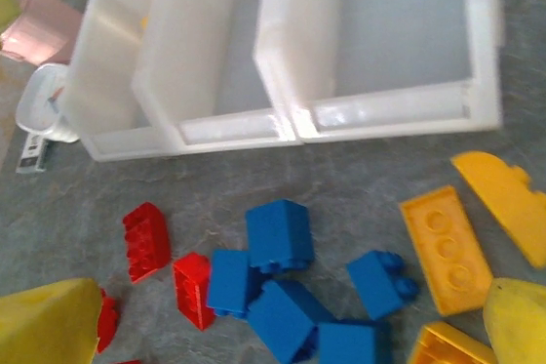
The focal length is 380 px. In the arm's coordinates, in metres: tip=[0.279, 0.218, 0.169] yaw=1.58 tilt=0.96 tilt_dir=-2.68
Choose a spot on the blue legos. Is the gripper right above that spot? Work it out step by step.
Blue legos: pixel (289, 313)
Going straight down, the gripper lands at: (433, 300)
Offset right in the picture ≈ -0.079 m
Offset up in the picture ≈ -0.006 m
Picture right, in the arm's axes = (cos(yaw), sin(yaw)) = (cos(1.58), sin(1.58)) = (-0.009, 1.000)
Picture up, in the arm's axes = (-sin(yaw), cos(yaw)) = (-1.000, -0.009)
Move = offset right × picture right + offset up × picture up = -0.079 × (-0.009, 1.000) + (-0.006) × (-1.000, -0.009) = (0.007, -0.079) m
Goal = tip + move = (0.279, 0.218) + (0.007, -0.079) = (0.286, 0.139) m
Distance to move = √(0.007² + (-0.079)²) = 0.079 m
Lined up (within 0.02 m)? 0.079 ≥ 0.02, so no
